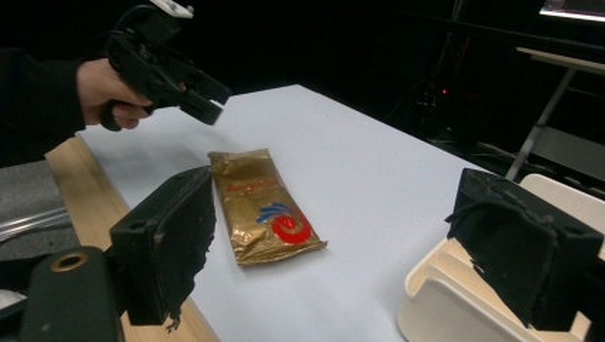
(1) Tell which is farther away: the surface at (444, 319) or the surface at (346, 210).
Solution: The surface at (346, 210)
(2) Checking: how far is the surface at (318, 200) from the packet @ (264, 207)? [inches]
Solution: 3.6 inches
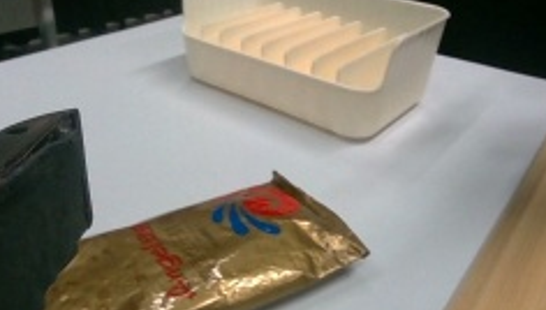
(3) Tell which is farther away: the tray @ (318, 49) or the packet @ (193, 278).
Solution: The tray
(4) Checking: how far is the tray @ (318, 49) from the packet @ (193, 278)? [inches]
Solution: 10.5 inches
